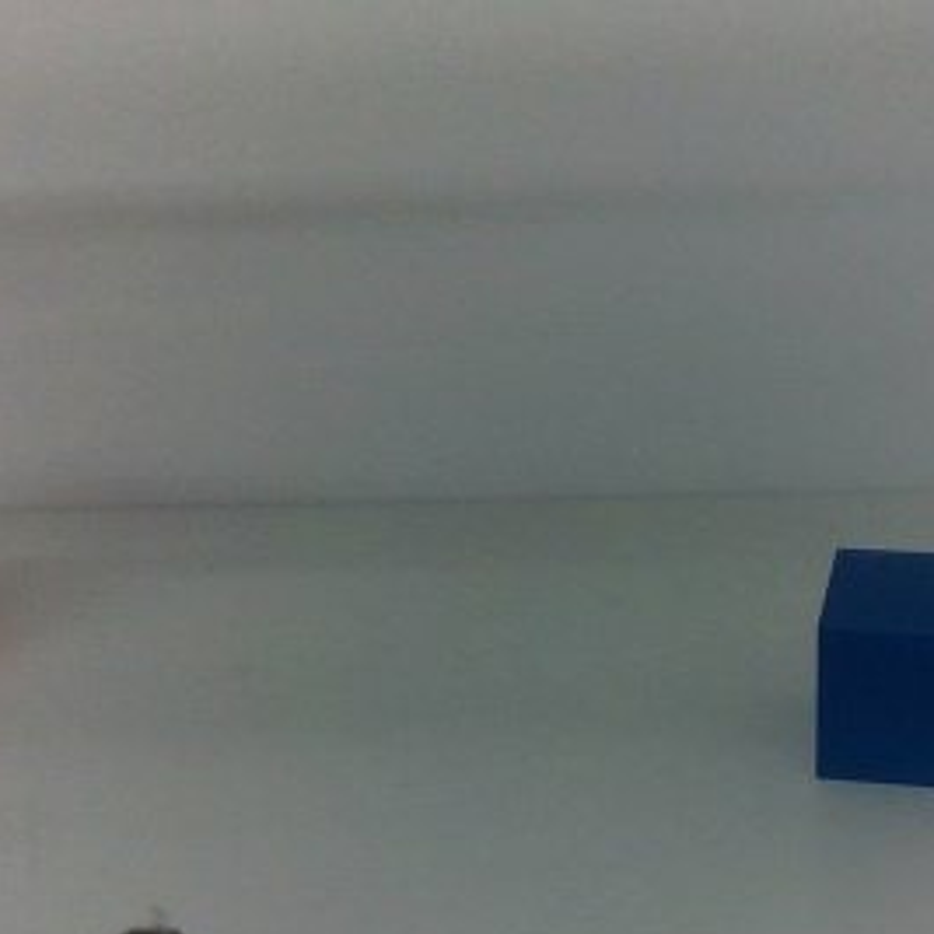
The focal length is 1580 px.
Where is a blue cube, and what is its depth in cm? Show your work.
Position in the image: (911, 606)
Edge pixels: (903, 781), (916, 554)
Size in the image = √((916 − 903)² + (781 − 554)²) = 227 px
Physical size ≈ 6.7 cm
Distance = focal length × physical size ÷ size in the image = 1580 × 6.7 ÷ 227 = 46.6 cm
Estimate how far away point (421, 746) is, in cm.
48.3
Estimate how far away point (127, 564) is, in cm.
61.2
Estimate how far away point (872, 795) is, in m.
0.450
